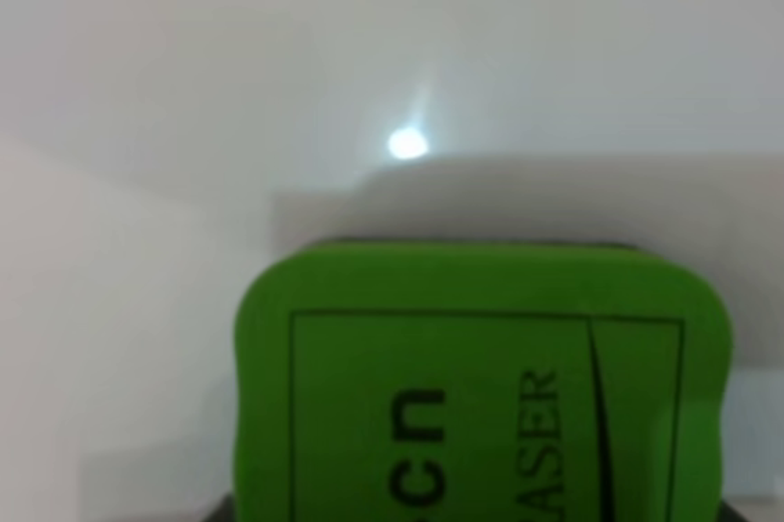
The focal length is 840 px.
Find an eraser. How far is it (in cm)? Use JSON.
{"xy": [477, 450], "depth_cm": 9.6}
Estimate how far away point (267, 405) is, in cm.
9.5
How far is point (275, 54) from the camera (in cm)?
10.7
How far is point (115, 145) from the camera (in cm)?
10.8
